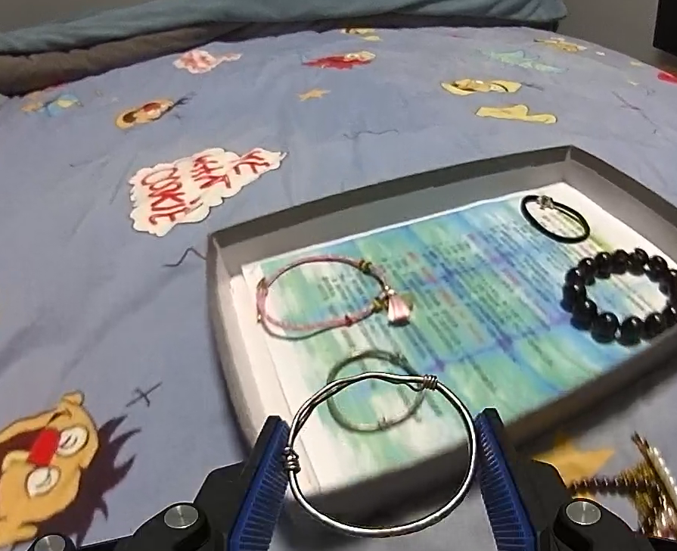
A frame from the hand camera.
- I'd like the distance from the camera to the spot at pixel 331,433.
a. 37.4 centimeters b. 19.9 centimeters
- b
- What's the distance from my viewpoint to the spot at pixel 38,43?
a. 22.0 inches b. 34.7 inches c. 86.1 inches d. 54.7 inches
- b
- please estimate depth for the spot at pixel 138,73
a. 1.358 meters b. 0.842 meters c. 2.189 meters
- b
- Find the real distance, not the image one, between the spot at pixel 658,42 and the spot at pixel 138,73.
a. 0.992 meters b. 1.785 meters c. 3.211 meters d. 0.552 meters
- b
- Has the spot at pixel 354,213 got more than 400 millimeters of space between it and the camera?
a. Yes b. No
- b
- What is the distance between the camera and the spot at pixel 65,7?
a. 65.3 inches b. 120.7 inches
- a
